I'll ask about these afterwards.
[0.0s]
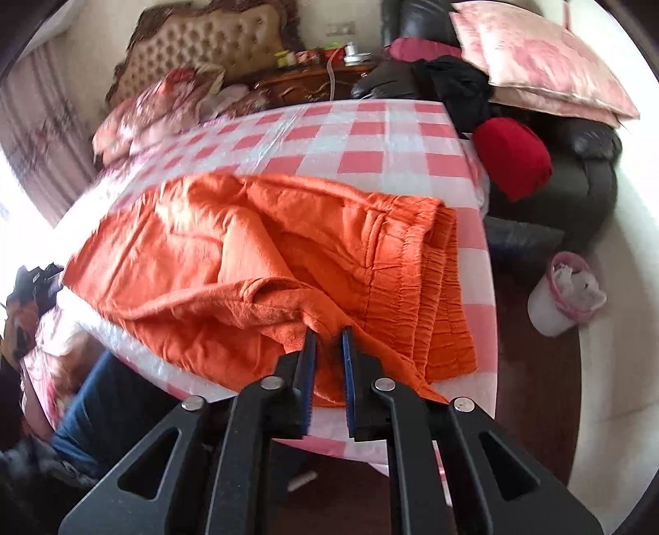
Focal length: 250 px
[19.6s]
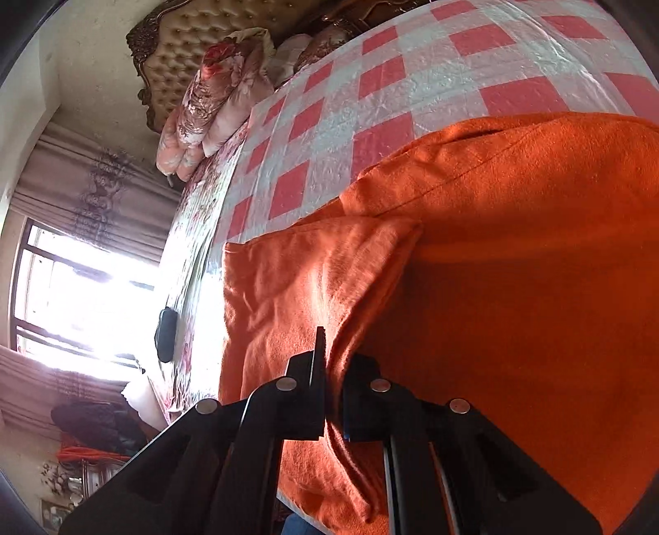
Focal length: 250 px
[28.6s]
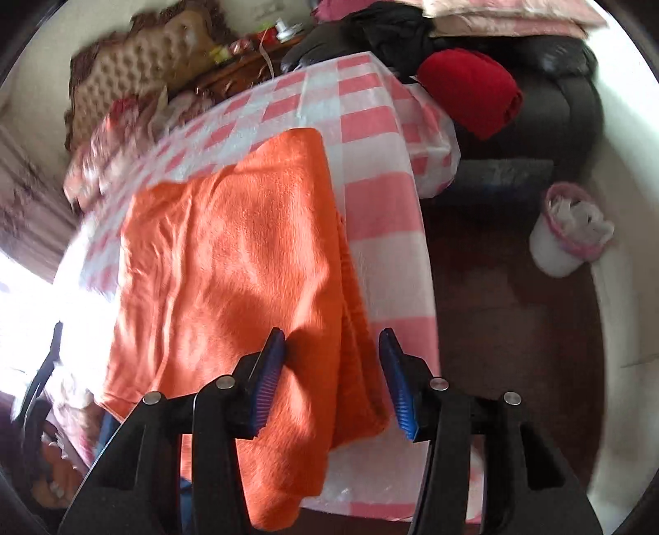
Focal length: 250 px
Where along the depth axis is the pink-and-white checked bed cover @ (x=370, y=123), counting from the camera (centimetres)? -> 22.1cm.
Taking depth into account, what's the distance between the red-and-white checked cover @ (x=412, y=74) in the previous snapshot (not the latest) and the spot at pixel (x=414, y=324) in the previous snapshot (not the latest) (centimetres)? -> 21.8cm.
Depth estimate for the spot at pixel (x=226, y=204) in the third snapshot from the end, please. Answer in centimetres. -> 26.5cm.
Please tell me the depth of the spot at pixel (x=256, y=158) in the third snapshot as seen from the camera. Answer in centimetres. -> 16.2cm.
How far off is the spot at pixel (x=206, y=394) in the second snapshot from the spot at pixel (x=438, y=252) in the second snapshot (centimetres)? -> 34.5cm.
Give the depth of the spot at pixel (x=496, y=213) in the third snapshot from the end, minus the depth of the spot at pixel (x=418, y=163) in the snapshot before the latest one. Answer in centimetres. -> 50.4cm.
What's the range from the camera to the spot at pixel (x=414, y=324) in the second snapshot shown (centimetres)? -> 11.4cm.
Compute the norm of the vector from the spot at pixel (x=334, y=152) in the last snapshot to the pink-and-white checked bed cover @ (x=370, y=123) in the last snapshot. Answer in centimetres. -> 5.2cm.
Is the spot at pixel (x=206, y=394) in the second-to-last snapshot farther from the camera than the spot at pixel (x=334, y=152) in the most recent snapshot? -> Yes.
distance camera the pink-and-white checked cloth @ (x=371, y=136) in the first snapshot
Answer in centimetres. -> 34.9cm.
